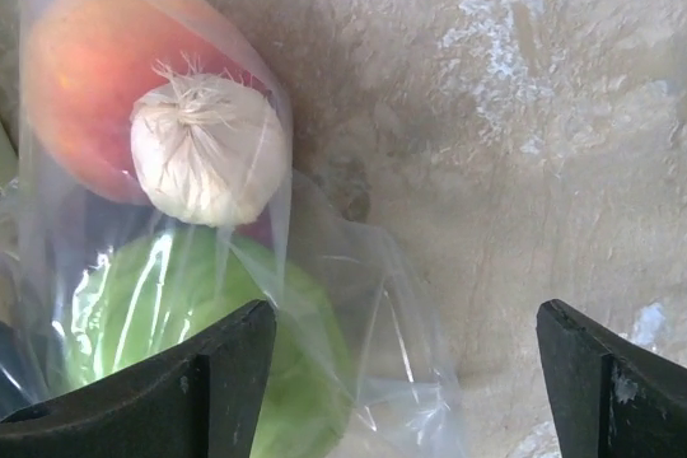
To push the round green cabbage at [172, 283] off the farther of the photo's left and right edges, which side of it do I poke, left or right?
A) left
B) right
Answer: A)
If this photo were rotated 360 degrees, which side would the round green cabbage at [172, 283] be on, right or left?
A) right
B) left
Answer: B)
